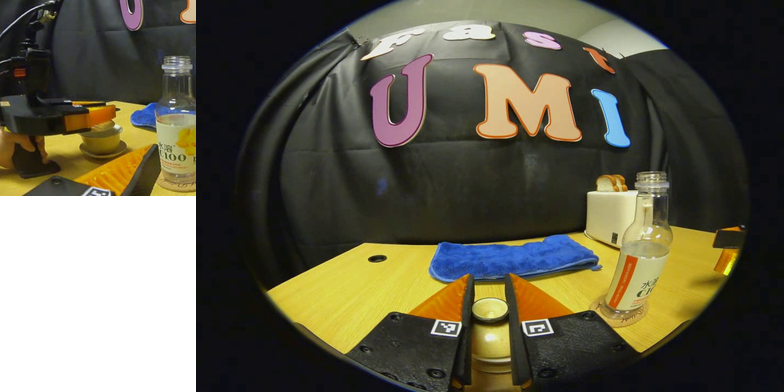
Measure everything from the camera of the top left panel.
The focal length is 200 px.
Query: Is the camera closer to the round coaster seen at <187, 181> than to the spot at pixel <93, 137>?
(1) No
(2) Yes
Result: (2) Yes
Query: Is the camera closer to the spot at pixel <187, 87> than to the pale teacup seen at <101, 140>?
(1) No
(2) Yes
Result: (2) Yes
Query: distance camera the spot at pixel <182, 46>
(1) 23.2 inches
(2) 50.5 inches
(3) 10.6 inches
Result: (1) 23.2 inches
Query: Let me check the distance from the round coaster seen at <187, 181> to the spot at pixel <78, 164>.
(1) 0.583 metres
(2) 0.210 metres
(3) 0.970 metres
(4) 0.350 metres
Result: (2) 0.210 metres
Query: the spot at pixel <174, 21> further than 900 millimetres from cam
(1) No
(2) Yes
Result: (1) No
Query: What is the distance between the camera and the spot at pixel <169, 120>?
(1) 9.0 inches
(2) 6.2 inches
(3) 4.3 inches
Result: (1) 9.0 inches
